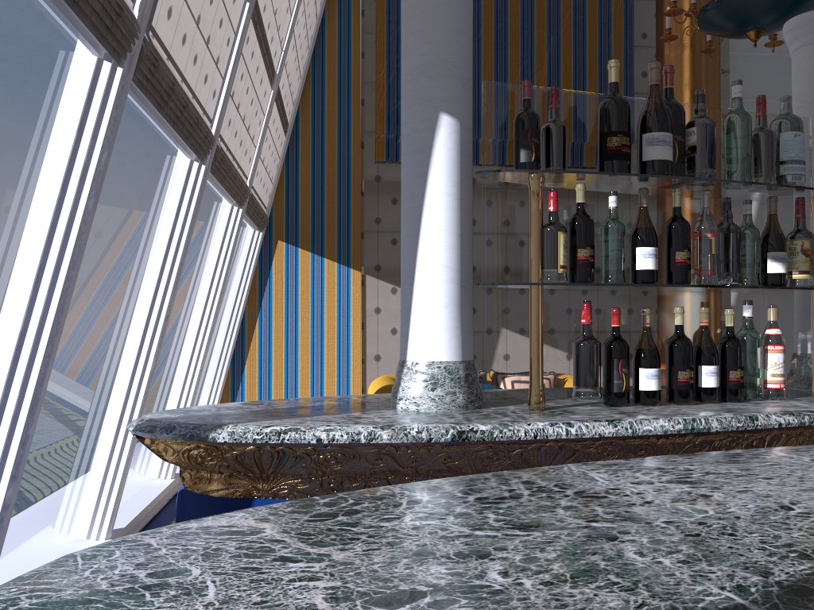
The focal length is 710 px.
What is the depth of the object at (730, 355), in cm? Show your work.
Opposite edges: (728, 308), (732, 401)
Physical size ≈ 24.6 cm
Apparent size = √((732 - 728)² + (401 - 308)²) = 93 px
Depth = focal length × physical size / apparent size = 710 × 24.6 / 93 = 187.8 cm
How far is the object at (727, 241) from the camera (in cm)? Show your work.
Opposite edges: (729, 197), (728, 285)
Physical size ≈ 22.8 cm
Apparent size = √((729 - 728)² + (285 - 197)²) = 88 px
Depth = focal length × physical size / apparent size = 710 × 22.8 / 88 = 184.0 cm
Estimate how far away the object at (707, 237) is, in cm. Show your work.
Opposite edges: (705, 190), (705, 284)
Physical size ≈ 23.8 cm
Apparent size = 284 - 190 = 94 px
Depth = focal length × physical size / apparent size = 710 × 23.8 / 94 = 179.8 cm
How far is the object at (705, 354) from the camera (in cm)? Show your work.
Opposite edges: (706, 307), (705, 402)
Physical size ≈ 24.7 cm
Apparent size = √((706 - 705)² + (402 - 307)²) = 95 px
Depth = focal length × physical size / apparent size = 710 × 24.7 / 95 = 184.6 cm
